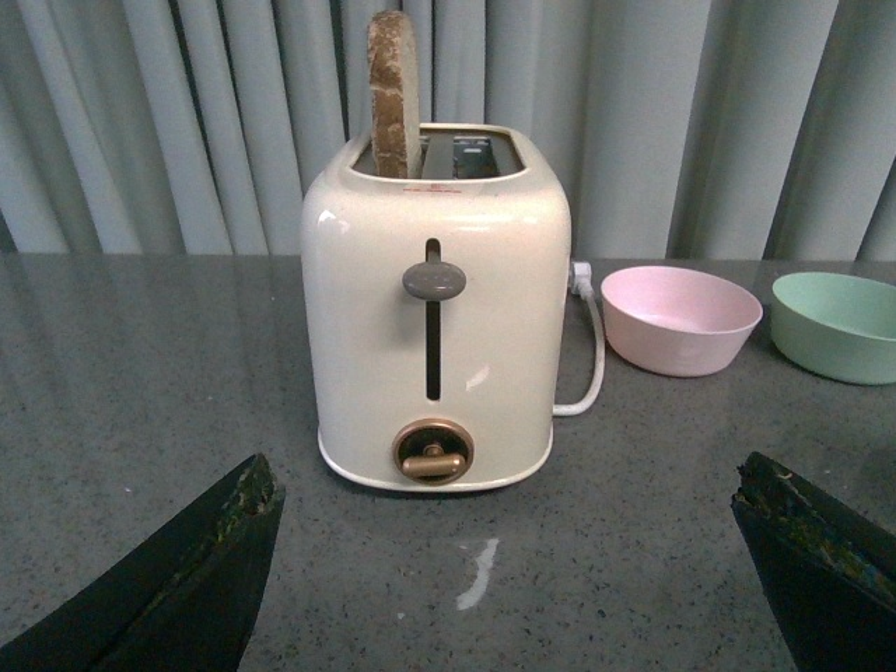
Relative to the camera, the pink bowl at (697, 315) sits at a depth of 46.8cm.
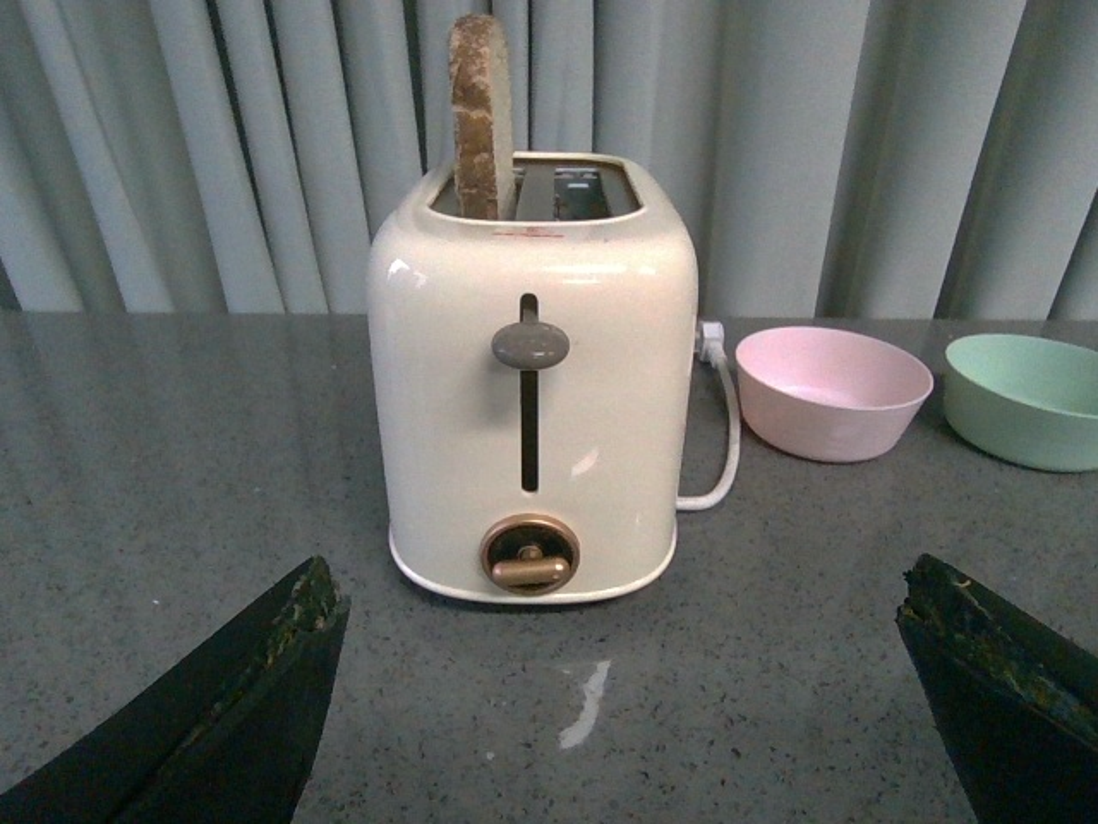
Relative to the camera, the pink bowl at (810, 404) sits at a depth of 38.1cm.
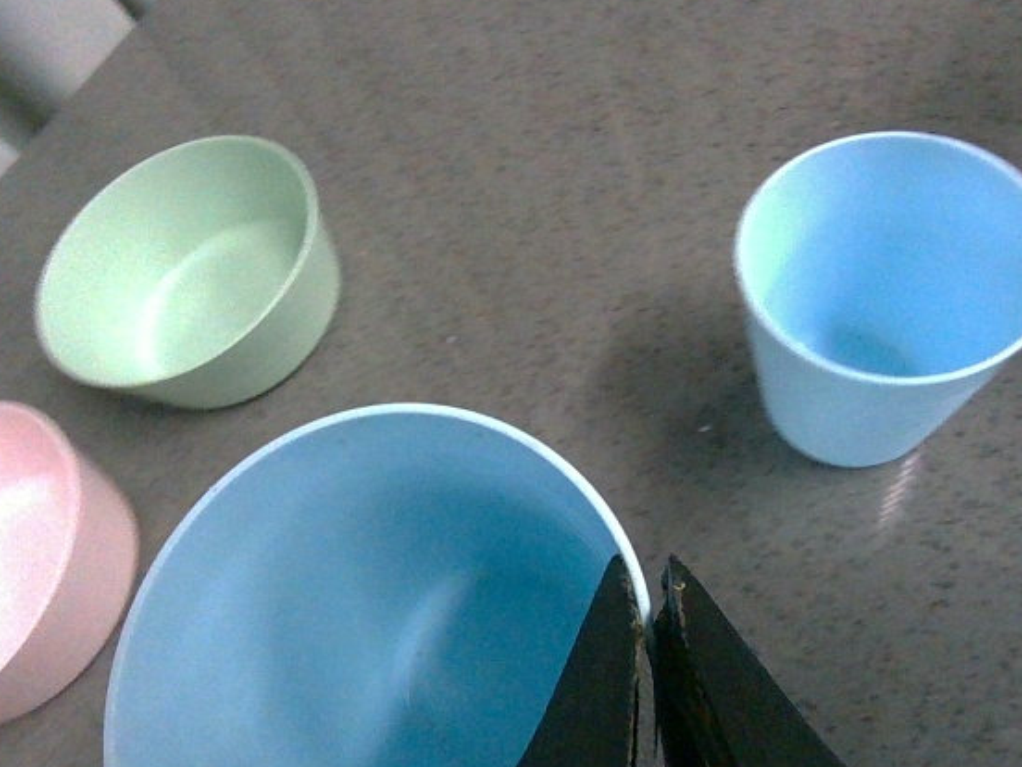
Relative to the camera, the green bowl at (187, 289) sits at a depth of 33.6cm.
